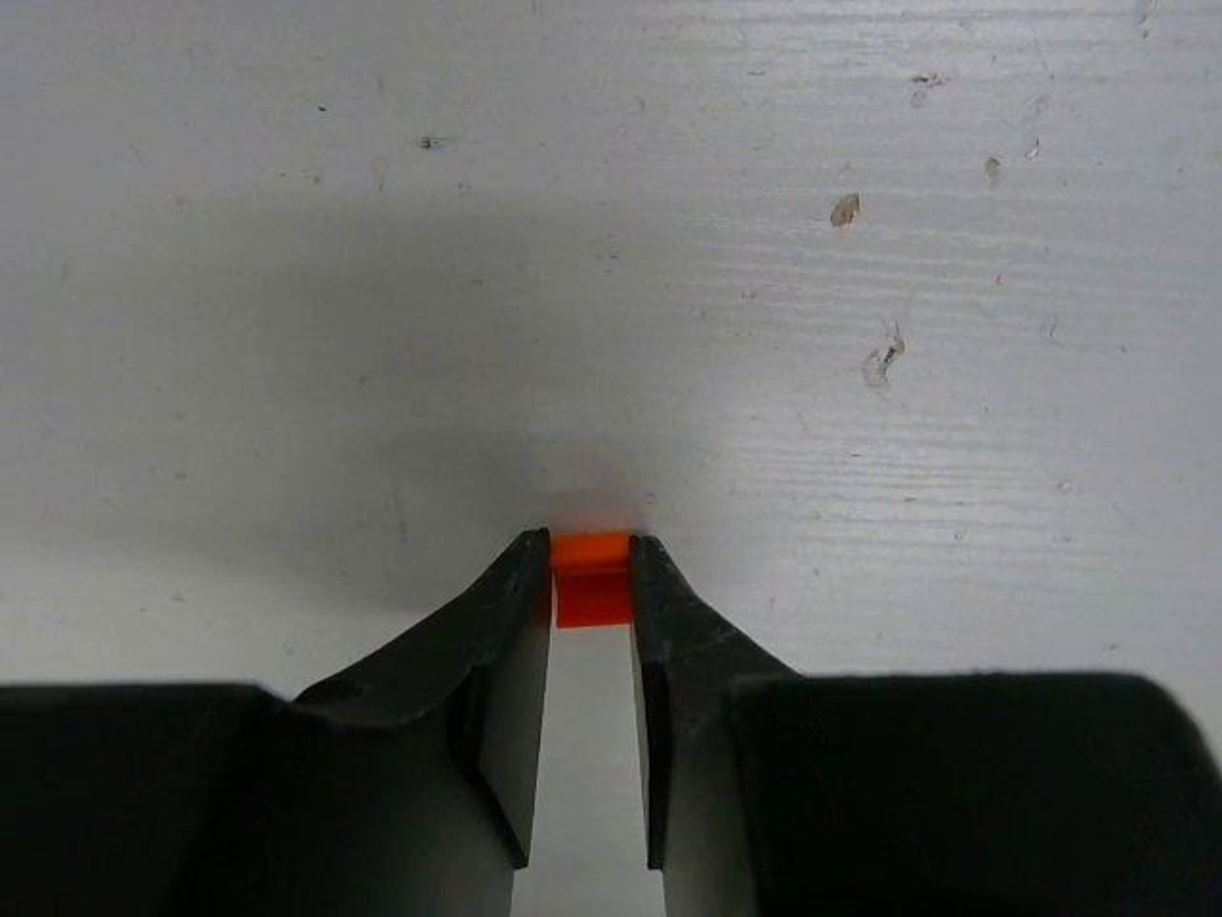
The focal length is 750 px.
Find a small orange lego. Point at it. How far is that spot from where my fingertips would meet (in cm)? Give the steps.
Where the fingertips would meet: at (587, 550), depth ≈ 14.9 cm
Small orange lego: at (594, 579), depth ≈ 14.6 cm
Ahead = object depth - fingertip depth = 14.6 - 14.9 = -0.3 cm
Right of the fingertips ≈ 0.2 cm
Down from the fingertips ≈ 0.5 cm
Distance = √(ahead² + right² + down²) = √((-0.3)² + 0.2² + 0.5²) = 0.6 cm
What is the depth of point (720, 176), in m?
0.124
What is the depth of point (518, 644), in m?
0.094
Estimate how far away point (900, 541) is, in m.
0.149
